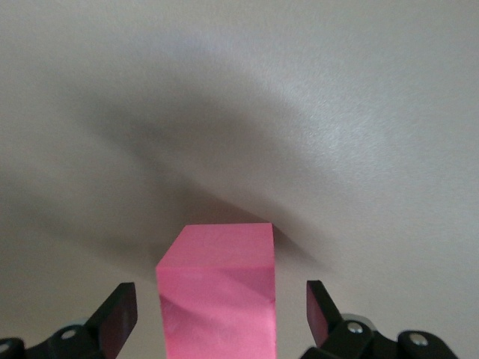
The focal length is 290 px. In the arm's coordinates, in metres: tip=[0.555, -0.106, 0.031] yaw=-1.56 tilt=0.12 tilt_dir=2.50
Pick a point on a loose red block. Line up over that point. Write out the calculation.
Loose red block: at (218, 292)
Where the gripper would land: (222, 286)
Error right in the picture ≈ 0.001 m
Error up in the picture ≈ 0.011 m, ignoring height (the point only appears below the landing spot because of the viewpoint)
Picture right, in the arm's axes = (cos(yaw), sin(yaw)) = (cos(-1.56), sin(-1.56)) = (0.011, -1.000)
Picture up, in the arm's axes = (-sin(yaw), cos(yaw)) = (1.000, 0.011)
Move = error right × picture right + error up × picture up = 0.001 × (0.011, -1.000) + 0.011 × (1.000, 0.011) = (0.011, -0.001) m
New position = tip + move = (0.555, -0.106) + (0.011, -0.001) = (0.566, -0.107) m
Length of the move = √(0.011² + (-0.001)²) = 0.011 m
Lined up already (within 0.02 m)? 0.011 < 0.02, so yes
